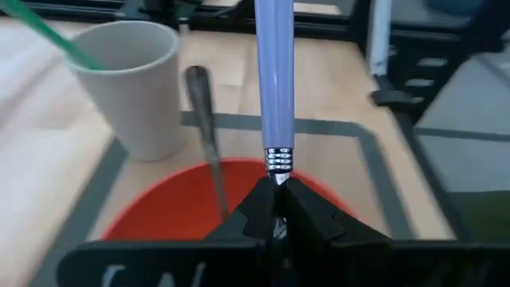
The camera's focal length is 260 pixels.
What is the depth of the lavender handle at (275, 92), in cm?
11.0
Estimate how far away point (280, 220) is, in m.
0.095
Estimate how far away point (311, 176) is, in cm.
25.8
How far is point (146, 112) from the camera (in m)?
0.206
